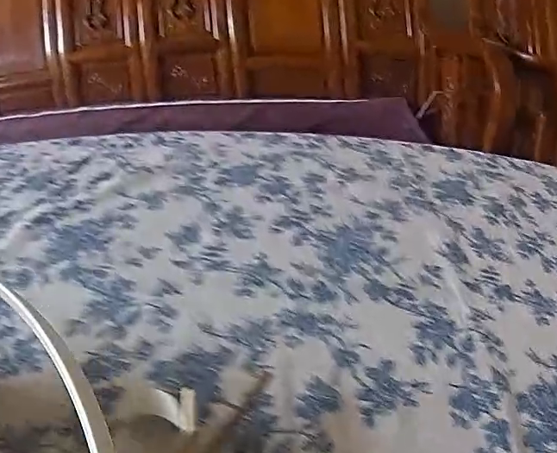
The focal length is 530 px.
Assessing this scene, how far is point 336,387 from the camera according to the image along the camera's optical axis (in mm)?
299

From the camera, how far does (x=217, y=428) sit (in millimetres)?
266

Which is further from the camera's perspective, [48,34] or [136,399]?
[48,34]

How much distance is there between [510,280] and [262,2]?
3.369ft

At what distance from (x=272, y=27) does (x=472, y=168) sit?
77.8cm

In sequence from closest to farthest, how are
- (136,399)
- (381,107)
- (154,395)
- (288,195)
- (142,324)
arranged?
(154,395)
(136,399)
(142,324)
(288,195)
(381,107)

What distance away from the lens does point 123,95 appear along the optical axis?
1.311m

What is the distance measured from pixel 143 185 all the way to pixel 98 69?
897 mm

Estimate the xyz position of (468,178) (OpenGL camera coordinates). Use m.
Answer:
(0.226, 0.066, -0.601)

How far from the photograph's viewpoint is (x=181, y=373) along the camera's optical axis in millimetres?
302

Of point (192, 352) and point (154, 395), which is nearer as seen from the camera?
point (154, 395)

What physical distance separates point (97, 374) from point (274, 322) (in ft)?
0.397

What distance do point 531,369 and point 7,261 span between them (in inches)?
16.40

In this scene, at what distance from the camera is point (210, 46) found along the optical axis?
49.96 inches

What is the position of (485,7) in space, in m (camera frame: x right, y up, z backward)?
(0.550, 0.568, -1.196)

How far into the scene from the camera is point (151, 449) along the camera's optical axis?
23.7 cm

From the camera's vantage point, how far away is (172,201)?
0.510 meters

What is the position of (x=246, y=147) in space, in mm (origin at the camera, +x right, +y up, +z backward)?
(-35, 96, -645)

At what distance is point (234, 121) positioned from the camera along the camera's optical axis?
1106mm

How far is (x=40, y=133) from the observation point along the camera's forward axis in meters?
1.116

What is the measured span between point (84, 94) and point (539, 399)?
129.1 cm

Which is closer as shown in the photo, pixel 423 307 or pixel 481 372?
pixel 481 372

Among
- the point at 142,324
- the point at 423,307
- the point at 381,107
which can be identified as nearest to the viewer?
the point at 142,324
